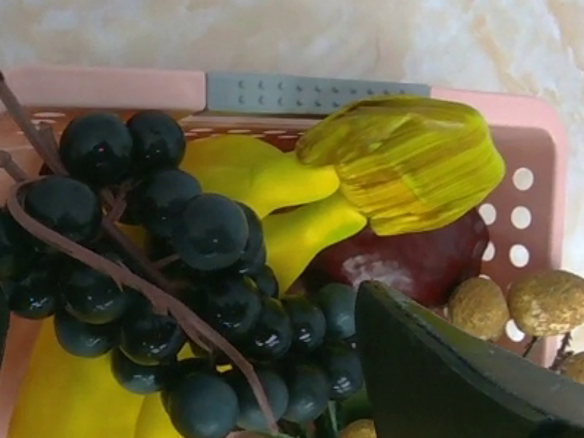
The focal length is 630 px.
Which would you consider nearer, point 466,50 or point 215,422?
point 215,422

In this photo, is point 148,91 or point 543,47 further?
point 543,47

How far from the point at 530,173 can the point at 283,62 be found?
0.358 feet

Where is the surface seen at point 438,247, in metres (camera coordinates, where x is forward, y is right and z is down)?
(0.234, 0.050, 0.010)

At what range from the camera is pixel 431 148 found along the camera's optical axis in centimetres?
17.6

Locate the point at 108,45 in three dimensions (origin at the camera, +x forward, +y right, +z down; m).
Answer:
(0.239, -0.072, -0.068)

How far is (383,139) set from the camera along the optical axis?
183 millimetres

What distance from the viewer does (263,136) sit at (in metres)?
0.20

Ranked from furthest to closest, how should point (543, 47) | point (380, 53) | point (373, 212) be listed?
point (543, 47)
point (380, 53)
point (373, 212)

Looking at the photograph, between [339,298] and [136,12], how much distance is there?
0.14 m

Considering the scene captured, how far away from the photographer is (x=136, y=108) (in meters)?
0.16

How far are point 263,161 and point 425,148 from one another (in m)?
0.04

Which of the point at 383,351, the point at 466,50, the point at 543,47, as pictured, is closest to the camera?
the point at 383,351

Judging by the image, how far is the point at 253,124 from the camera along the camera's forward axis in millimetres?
191

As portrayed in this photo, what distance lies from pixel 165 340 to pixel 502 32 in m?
0.27

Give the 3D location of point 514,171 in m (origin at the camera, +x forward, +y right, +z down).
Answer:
(0.252, 0.081, -0.018)

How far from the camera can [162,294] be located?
14.5cm

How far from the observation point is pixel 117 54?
0.792 feet

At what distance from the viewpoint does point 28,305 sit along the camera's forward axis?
14.1cm

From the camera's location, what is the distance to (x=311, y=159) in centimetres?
18.2

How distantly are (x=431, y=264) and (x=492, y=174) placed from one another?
5.7cm

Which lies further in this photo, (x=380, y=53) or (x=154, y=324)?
(x=380, y=53)

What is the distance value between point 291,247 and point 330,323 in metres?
0.03
